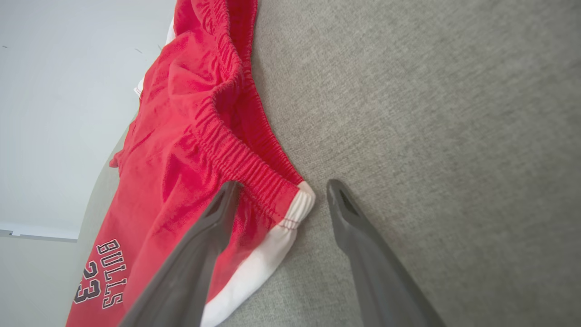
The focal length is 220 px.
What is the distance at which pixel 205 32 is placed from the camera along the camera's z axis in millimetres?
189

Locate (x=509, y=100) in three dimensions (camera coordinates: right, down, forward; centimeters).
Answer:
(7.2, -2.6, 6.9)

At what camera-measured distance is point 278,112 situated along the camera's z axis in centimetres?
14.2

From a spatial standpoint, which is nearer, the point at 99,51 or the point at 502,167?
the point at 502,167

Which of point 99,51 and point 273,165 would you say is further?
point 99,51

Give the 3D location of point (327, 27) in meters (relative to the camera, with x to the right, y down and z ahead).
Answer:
(0.022, -0.089, 0.127)

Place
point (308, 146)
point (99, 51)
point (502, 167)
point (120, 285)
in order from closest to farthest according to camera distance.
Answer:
1. point (502, 167)
2. point (308, 146)
3. point (120, 285)
4. point (99, 51)

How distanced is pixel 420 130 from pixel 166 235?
0.514 feet

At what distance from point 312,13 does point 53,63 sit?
614mm

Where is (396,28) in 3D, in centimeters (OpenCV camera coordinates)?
(5.1, -7.1, 10.2)

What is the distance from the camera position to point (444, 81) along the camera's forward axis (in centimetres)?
8.4

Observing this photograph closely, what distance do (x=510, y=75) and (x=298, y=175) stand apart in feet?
0.301

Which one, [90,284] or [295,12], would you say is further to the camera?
[90,284]

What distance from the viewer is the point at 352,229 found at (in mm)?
79

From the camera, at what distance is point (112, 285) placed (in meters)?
0.200

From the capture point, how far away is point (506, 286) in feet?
0.208

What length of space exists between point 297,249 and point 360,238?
2.02 inches

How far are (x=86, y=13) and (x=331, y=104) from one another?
0.558 meters

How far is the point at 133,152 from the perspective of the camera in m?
0.219

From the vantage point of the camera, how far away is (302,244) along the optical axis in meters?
0.118

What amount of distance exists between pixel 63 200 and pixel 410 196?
39.68 inches

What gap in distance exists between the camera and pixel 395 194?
0.090 m

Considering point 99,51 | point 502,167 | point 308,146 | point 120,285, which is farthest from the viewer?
point 99,51
